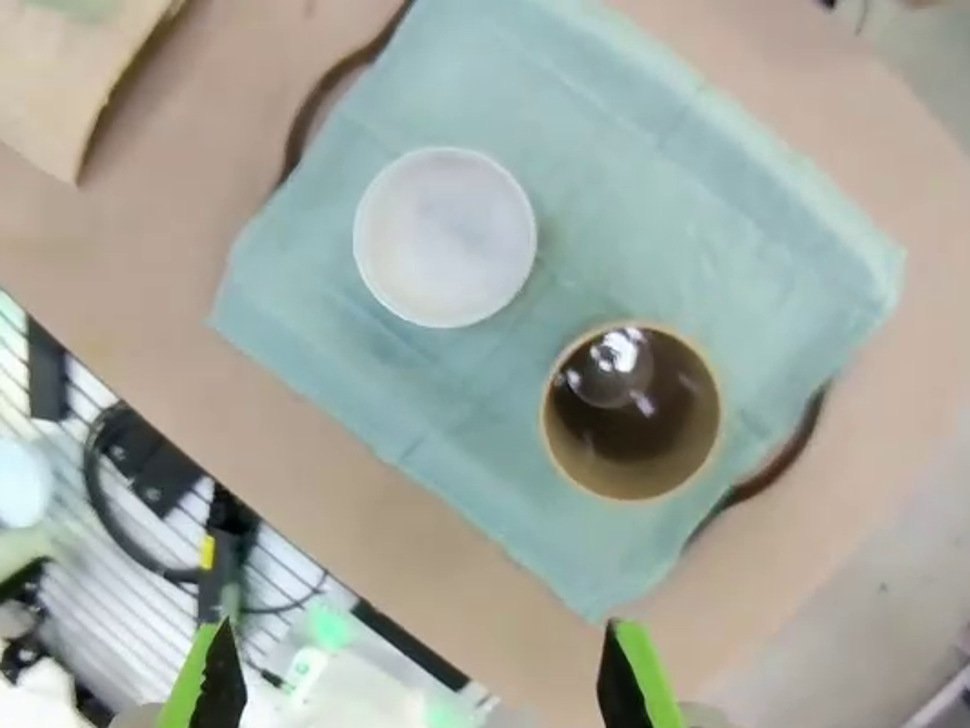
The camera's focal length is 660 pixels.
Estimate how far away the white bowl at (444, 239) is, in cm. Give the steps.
Real size ~ 11.4 cm
Edges: (353, 238), (535, 238)
Size in the image = 535 - 353 = 182 px
Distance = focal length * real size / size in the image = 660 * 11.4 / 182 = 41.3 cm
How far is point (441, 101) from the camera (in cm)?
40.9
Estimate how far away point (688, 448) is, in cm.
32.5
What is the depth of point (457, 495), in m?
0.492
